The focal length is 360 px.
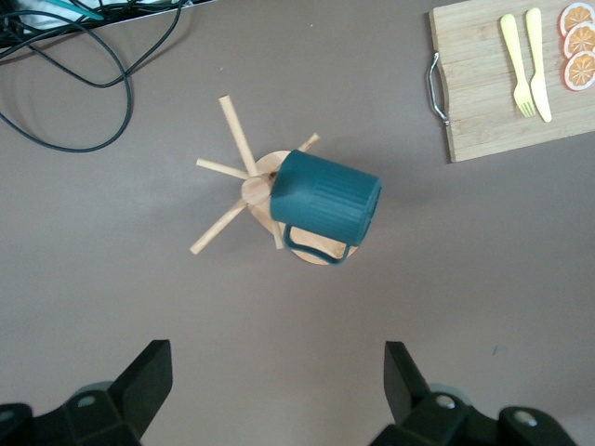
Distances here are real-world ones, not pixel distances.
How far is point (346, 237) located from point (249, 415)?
472mm

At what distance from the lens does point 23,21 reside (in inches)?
20.65

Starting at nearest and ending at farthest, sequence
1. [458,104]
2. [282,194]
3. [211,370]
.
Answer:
[282,194] → [458,104] → [211,370]

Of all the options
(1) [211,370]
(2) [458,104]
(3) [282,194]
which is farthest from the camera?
(1) [211,370]

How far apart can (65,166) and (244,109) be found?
30.2 centimetres

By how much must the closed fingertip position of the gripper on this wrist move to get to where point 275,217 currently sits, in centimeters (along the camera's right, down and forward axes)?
(-1.6, -7.2, 21.5)

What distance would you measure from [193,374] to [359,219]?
1.547 feet

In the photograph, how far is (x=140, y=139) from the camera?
1.885ft

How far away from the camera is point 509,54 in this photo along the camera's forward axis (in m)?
0.56

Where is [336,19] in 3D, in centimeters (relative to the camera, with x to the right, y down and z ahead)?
(5.6, -32.5, 56.0)

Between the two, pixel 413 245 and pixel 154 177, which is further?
pixel 413 245

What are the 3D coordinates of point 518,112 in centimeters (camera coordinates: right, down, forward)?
(35.3, -18.5, 57.9)

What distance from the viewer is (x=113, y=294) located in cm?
61.2

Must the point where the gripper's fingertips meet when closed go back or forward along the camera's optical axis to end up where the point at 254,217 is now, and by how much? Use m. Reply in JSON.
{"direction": "forward", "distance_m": 0.439}

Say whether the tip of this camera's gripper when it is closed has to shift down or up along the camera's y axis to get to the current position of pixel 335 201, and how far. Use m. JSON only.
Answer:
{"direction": "up", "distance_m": 0.087}

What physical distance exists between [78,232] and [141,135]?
0.639 feet

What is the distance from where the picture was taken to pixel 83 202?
0.58 m

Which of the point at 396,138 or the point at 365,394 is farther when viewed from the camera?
the point at 365,394

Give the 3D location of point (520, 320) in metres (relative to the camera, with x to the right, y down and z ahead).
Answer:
(0.403, 0.171, 0.656)

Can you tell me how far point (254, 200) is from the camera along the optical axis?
1.015 feet

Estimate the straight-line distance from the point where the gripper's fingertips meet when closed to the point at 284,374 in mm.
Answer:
529

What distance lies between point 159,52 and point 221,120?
0.14 metres

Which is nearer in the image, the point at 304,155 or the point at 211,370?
the point at 304,155

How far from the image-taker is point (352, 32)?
56.4 cm

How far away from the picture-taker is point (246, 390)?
2.143ft

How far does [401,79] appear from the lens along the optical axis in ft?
1.90

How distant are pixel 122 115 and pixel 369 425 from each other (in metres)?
0.70
